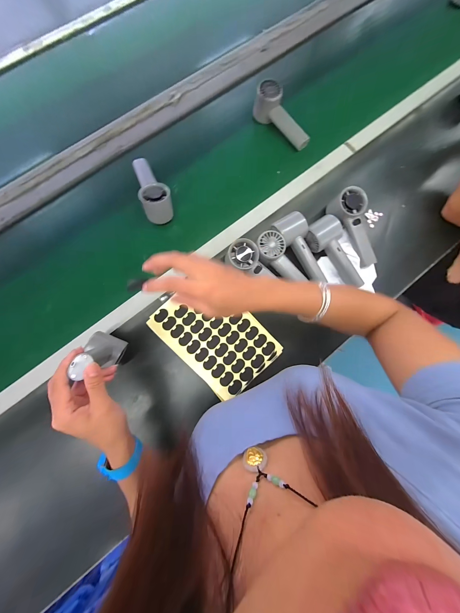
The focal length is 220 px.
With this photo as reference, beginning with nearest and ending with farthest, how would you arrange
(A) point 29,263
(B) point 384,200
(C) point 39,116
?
1. (B) point 384,200
2. (A) point 29,263
3. (C) point 39,116

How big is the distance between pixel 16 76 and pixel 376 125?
0.97 m

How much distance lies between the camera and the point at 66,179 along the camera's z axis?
1.693 feet

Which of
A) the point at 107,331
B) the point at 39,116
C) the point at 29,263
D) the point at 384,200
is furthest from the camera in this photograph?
the point at 39,116

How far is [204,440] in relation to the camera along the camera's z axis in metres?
0.26

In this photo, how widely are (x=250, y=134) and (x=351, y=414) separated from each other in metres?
0.61

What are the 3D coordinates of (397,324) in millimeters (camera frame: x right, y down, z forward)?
(222, 24, 294)

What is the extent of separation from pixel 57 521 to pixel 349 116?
1129 millimetres

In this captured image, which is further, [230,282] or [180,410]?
[180,410]

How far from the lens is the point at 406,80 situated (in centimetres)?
53.4

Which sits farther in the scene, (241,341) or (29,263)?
(29,263)

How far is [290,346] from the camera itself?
46.8 centimetres

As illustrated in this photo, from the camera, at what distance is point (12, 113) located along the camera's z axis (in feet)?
2.21

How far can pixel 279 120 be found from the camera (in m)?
0.50

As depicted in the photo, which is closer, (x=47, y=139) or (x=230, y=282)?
(x=230, y=282)

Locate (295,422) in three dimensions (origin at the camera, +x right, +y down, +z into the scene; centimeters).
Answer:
(6.7, 11.8, 22.6)

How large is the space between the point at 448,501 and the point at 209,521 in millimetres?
171

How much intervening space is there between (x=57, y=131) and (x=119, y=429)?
101.4 cm

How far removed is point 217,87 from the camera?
1.806 ft

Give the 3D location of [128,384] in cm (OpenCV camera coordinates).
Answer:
(-19.4, 15.0, 42.7)

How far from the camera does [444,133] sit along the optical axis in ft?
1.71

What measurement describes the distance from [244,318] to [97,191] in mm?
469

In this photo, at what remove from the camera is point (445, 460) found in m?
0.15
